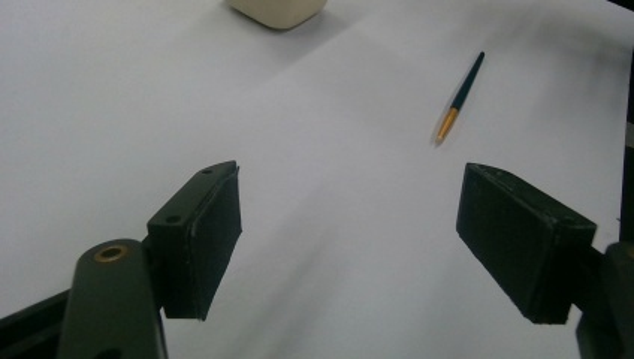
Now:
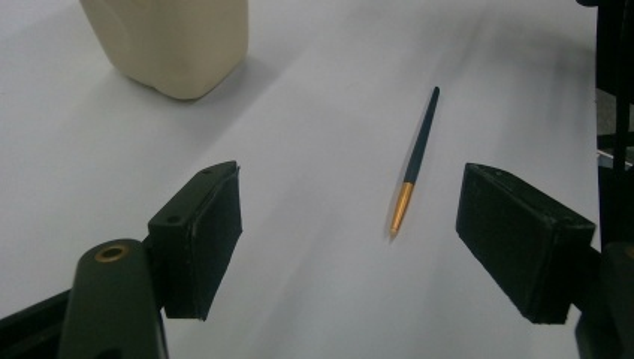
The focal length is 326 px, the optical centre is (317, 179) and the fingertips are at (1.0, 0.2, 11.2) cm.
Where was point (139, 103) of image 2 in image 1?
[239, 28]
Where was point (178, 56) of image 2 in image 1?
out of view
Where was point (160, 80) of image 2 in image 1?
[259, 6]
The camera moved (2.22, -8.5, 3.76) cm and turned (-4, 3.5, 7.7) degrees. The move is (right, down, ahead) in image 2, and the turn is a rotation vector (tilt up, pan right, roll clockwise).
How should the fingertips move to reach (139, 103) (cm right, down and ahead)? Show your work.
In image 1: (239, 28)
Lens distortion: small
Without the rotation = (239, 28) rotated by (4, -3.5, -7.7) degrees = (192, 10)
Parallax in y = 10 − 103 = -93 px
Pixels from centre = 10 − 179 = -169 px
Depth = (focal length × move down − pixels from centre × move ahead) / parallax = (326 × (-8.5) − (-169) × 3.76) / (-93) = (-2771 − (-635.44)) / (-93) = -2135.56 / (-93) = 23.0 cm
Right of the camera = (x − centre x) × depth / focal length = (139 − 317) × 23.0 / 326 = -12.6 cm
Down from the camera = (y − centre y) × depth / focal length = (103 − 179) × 23.0 / 326 = -5.4 cm
Offset = (right, down, depth) − fingertips = (-12.6, -5.4, 23.0) − (1.0, 0.2, 11.2) = (-13.6, -5.6, 11.8) cm
Would closing now pinch that exact spot? no
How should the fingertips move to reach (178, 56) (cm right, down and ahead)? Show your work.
In image 1: out of view, so can't triangulate
Depth ≈ 19.1 cm
Right of the camera = (x − centre x) × depth / focal length = (178 − 317) × 19.1 / 326 = -8.1 cm
Down from the camera = (y − centre y) × depth / focal length = (56 − 179) × 19.1 / 326 = -7.2 cm
Offset = (right, down, depth) − fingertips = (-8.1, -7.2, 19.1) − (1.0, 0.2, 11.2) = (-9.1, -7.4, 7.9) cm
Would closing now pinch that exact spot? no
